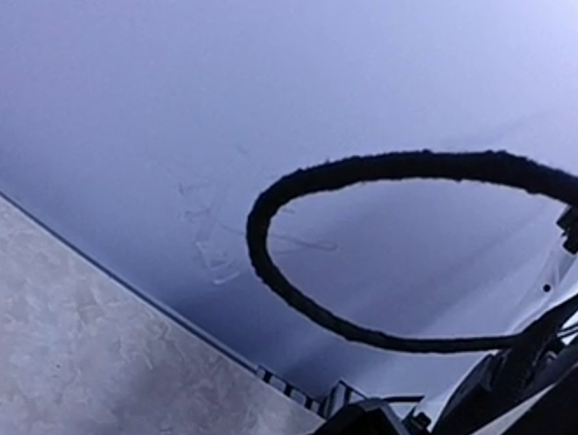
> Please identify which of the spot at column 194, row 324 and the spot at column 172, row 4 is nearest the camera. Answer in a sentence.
When the spot at column 194, row 324 and the spot at column 172, row 4 are compared by distance to the camera, the closer is the spot at column 172, row 4.
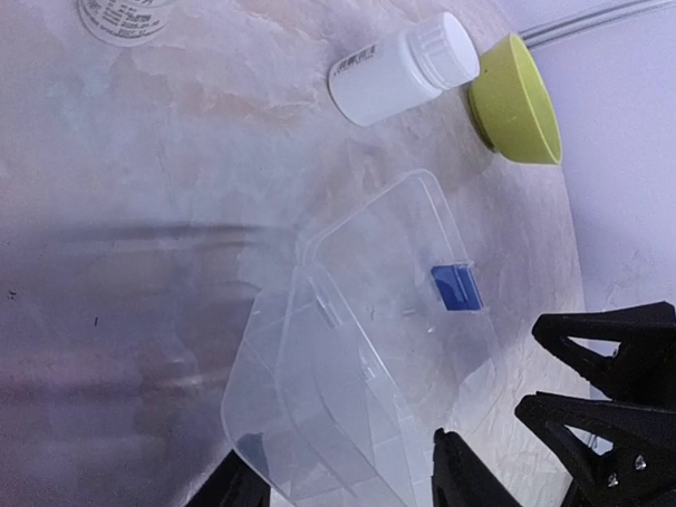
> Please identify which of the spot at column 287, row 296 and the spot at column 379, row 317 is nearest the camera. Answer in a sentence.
When the spot at column 287, row 296 and the spot at column 379, row 317 are compared by distance to the camera, the closer is the spot at column 287, row 296.
